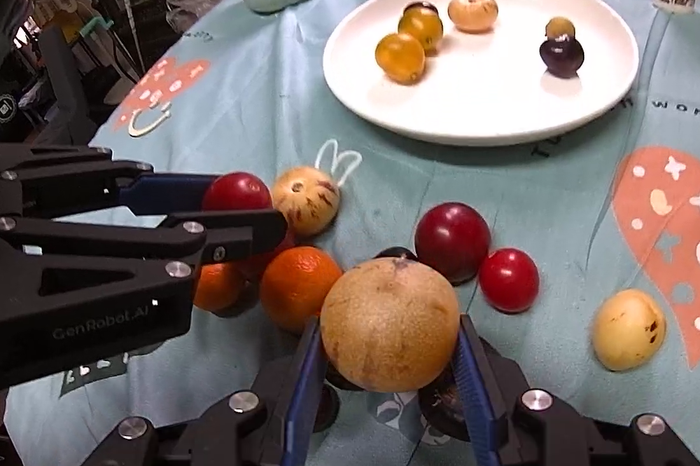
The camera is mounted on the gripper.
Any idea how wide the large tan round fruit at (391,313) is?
3.8 cm

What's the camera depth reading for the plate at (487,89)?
27.4 cm

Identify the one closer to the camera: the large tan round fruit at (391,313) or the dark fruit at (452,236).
the large tan round fruit

